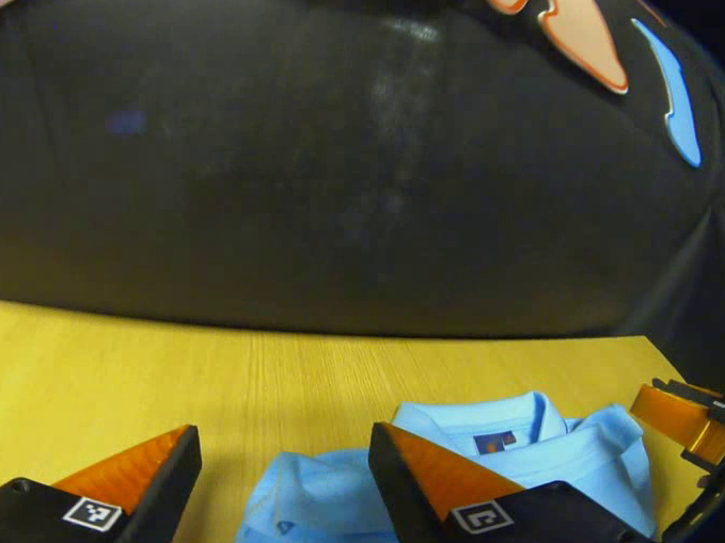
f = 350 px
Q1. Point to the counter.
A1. column 90, row 376

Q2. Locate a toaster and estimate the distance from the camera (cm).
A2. I can't answer that: there isn't a toaster in the photo.

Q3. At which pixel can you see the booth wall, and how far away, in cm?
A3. column 294, row 173, 18.5 cm

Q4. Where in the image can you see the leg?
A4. I'd need a view that shows the leg, and this one doesn't.

